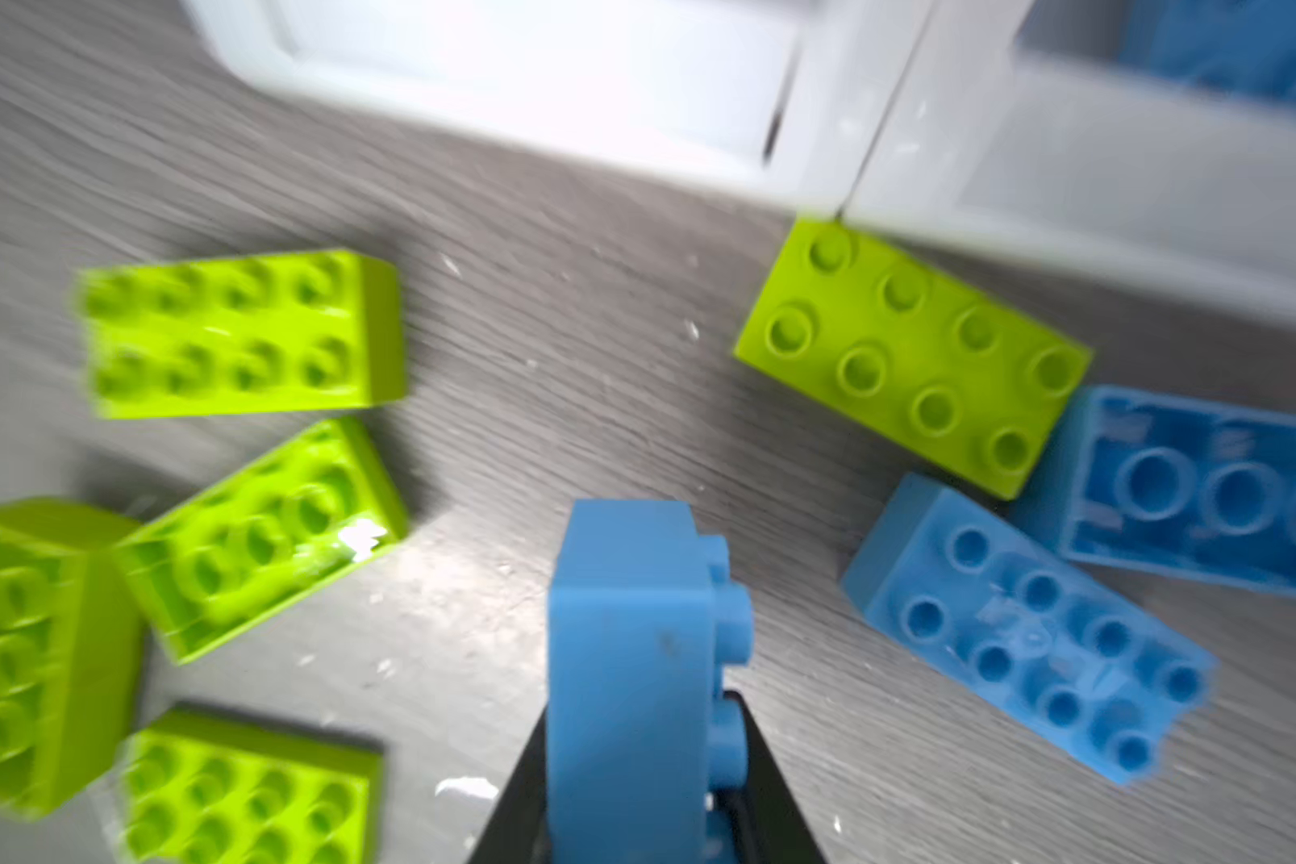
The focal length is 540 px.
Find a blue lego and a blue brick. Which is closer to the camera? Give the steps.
Blue lego: pixel (650, 614), depth ≈ 6.1 cm
Blue brick: pixel (1177, 486), depth ≈ 10.6 cm
Comparison: 6.1 < 10.6
Answer: blue lego
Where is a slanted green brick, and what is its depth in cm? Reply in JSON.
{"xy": [37, 661], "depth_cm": 13.0}
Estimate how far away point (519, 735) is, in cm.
14.2
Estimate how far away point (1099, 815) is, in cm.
13.2
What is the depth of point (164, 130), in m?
0.136
